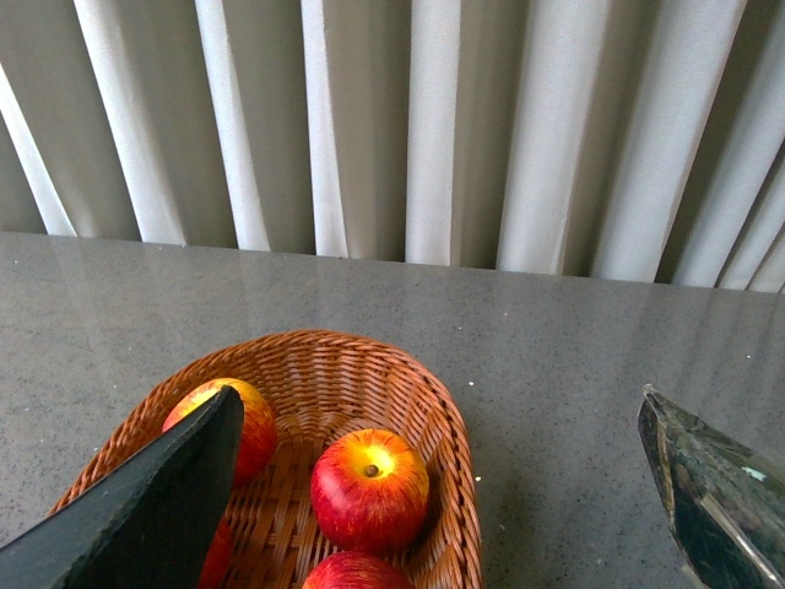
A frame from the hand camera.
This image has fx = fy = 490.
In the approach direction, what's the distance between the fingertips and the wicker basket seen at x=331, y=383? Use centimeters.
25.1
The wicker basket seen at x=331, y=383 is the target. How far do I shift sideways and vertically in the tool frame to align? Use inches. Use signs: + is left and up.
(2.4, -7.9)
